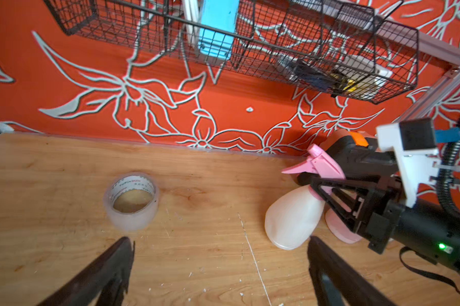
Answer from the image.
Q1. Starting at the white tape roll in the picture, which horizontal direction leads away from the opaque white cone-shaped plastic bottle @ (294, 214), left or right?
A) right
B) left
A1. B)

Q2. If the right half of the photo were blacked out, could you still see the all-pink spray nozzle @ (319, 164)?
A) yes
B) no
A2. B)

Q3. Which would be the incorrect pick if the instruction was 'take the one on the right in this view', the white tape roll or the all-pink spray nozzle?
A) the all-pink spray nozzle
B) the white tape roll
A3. B)

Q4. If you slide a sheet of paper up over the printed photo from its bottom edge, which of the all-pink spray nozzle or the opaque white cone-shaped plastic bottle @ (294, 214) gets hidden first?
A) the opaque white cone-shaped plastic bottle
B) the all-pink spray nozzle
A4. A)

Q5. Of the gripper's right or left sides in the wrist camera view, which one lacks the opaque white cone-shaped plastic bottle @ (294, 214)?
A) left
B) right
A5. A)

